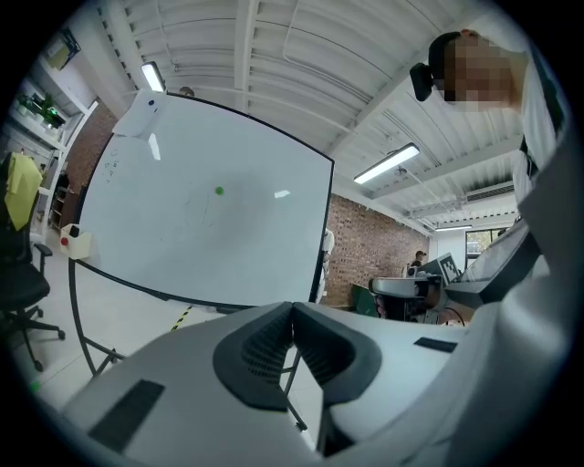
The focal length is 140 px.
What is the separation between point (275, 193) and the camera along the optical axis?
64.8 centimetres

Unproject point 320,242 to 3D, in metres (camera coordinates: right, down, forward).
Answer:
(0.160, 0.058, 0.760)

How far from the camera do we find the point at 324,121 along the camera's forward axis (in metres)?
1.71

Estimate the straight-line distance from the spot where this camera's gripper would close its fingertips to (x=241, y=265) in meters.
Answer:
0.52

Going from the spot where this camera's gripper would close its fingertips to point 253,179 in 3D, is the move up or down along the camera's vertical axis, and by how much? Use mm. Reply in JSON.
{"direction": "up", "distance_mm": 297}

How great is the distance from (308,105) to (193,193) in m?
1.92

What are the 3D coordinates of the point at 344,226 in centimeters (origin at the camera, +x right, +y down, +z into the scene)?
(117.5, -11.8, 297.3)

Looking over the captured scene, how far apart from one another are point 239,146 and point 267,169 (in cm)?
17.5

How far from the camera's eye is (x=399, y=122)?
4.202ft

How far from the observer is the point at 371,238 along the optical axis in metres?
3.17

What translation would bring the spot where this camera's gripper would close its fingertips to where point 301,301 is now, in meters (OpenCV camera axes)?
(0.043, 0.324, 0.585)

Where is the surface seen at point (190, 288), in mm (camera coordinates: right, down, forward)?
(-415, 232, 461)

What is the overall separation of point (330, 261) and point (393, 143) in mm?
2452

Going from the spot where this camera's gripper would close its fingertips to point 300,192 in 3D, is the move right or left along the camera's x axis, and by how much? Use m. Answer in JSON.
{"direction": "right", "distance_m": 0.037}

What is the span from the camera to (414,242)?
374.4cm

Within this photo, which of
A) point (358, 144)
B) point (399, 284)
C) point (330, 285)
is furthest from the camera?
point (330, 285)

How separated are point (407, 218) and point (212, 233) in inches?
198.69

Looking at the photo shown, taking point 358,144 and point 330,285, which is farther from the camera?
point 330,285

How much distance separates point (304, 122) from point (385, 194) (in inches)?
97.86

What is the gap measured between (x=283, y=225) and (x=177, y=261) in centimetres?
48.6

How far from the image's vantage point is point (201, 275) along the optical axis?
0.49m

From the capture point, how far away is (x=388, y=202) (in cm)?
348.9

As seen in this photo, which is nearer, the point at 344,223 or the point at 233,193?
the point at 233,193

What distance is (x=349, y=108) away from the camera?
1366 mm

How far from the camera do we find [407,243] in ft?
11.83

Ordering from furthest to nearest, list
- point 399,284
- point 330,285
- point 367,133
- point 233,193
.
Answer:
point 330,285, point 367,133, point 233,193, point 399,284

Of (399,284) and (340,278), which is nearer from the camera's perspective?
(399,284)
